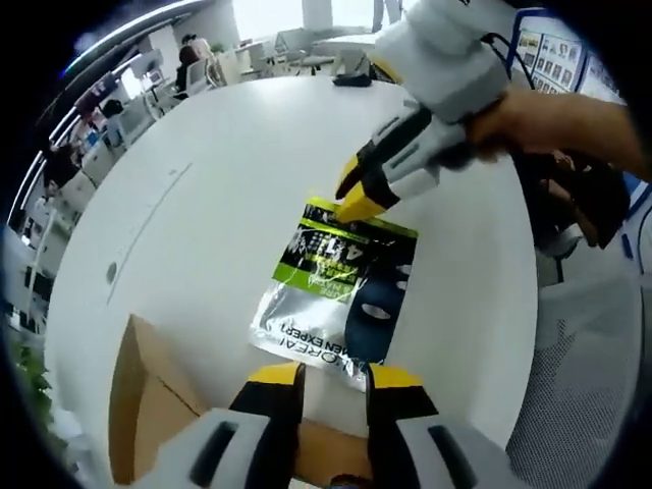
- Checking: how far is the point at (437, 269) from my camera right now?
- 19.5 cm
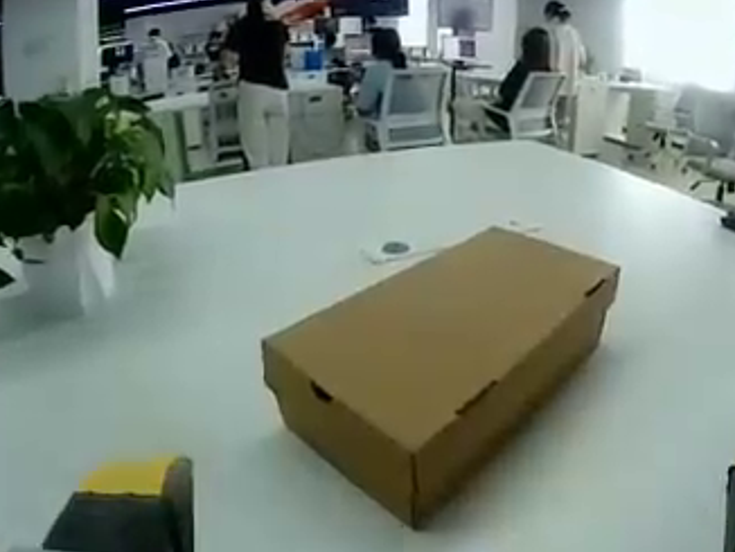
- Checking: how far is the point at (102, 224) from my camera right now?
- 48.5 cm
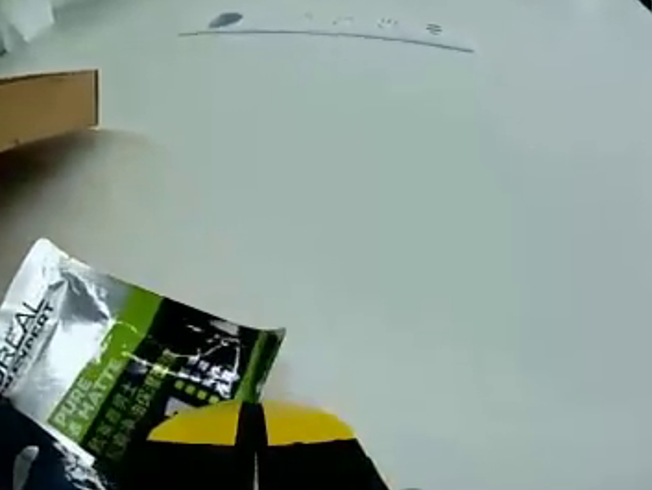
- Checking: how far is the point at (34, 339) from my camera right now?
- 13.6 cm
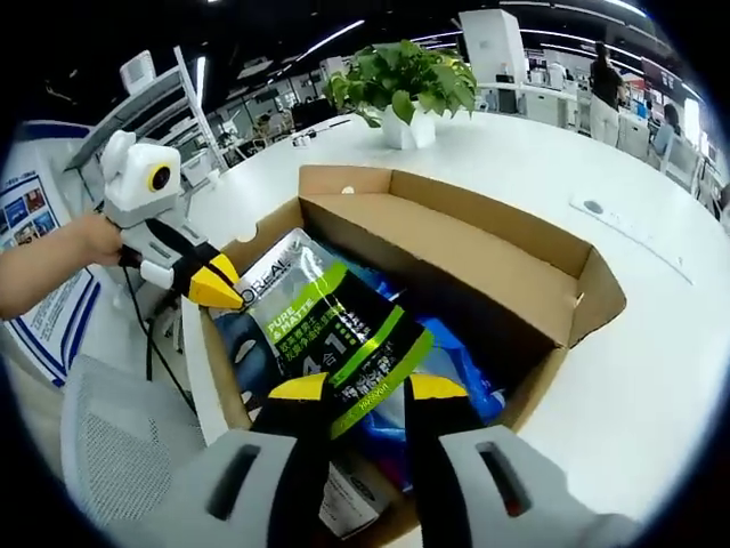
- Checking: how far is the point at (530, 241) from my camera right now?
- 21.0 cm
